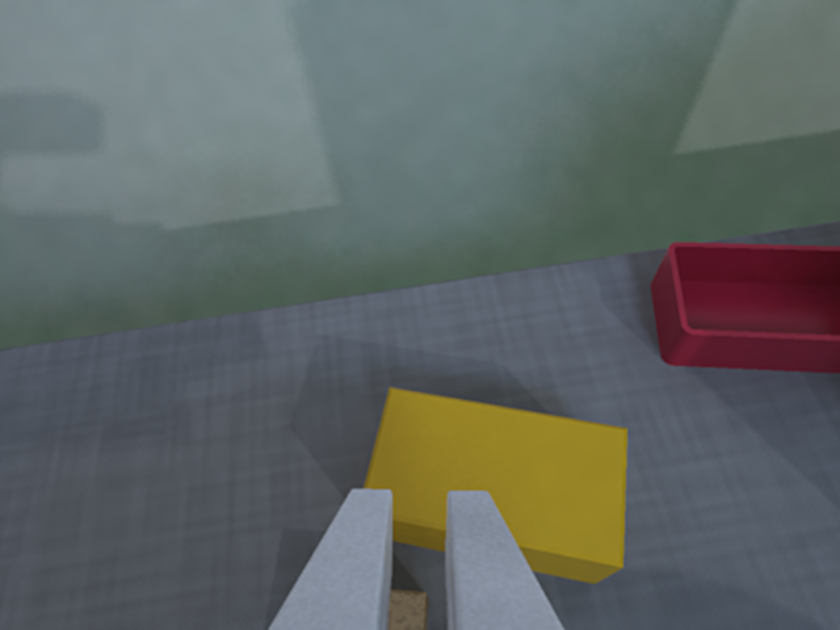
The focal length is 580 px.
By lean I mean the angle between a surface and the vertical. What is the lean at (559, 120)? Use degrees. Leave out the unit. 0
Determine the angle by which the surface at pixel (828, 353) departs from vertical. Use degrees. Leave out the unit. 0
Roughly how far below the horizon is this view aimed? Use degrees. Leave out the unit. 59
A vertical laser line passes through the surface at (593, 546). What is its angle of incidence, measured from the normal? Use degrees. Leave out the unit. 0
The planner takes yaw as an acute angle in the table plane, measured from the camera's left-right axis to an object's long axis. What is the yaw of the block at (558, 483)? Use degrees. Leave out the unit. 12
